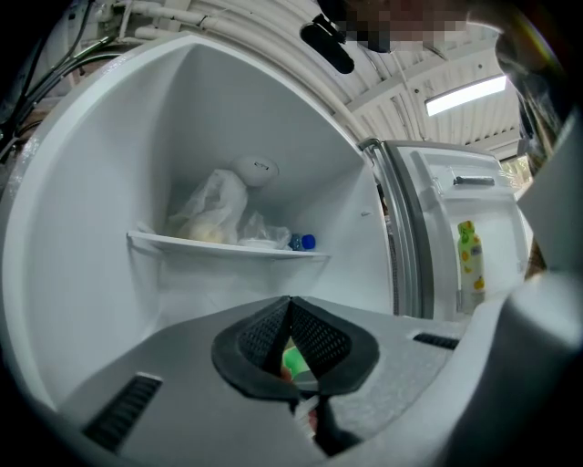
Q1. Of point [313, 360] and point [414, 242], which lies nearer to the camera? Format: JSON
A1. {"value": "point [313, 360]"}

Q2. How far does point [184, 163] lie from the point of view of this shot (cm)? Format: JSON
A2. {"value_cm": 26.8}

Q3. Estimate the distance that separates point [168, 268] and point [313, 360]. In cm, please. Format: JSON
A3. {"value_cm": 46.2}

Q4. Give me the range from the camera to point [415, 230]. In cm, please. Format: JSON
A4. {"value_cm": 22.0}

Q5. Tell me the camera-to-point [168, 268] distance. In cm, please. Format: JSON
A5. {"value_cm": 32.6}

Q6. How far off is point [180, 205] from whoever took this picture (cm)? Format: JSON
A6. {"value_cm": 35.8}

